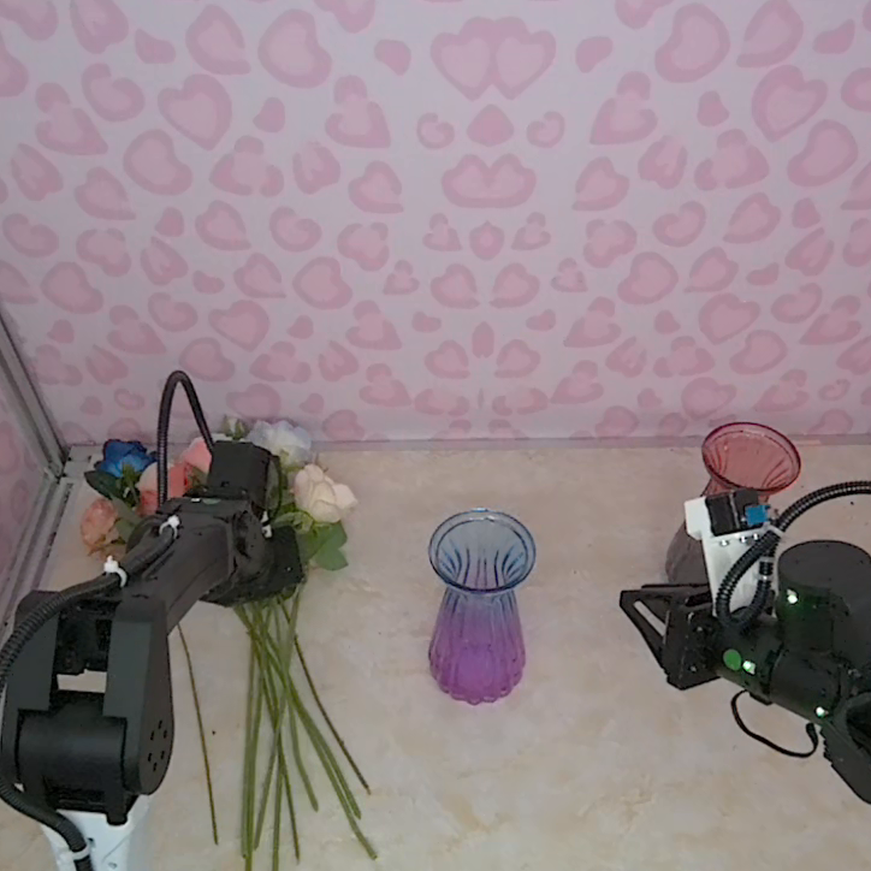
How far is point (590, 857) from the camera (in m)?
0.881
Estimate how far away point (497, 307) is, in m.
1.105
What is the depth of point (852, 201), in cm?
99.7
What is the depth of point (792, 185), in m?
0.987
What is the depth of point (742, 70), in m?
0.896
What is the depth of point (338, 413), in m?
1.232
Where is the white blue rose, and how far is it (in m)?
(300, 436), 1.144 m
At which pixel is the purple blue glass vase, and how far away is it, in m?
(481, 558), 0.895 m
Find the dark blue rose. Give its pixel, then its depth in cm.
(120, 458), 108.9 cm
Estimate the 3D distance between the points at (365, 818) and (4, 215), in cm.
76.6
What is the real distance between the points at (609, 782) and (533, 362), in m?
0.536
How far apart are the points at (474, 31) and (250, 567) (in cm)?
56.2
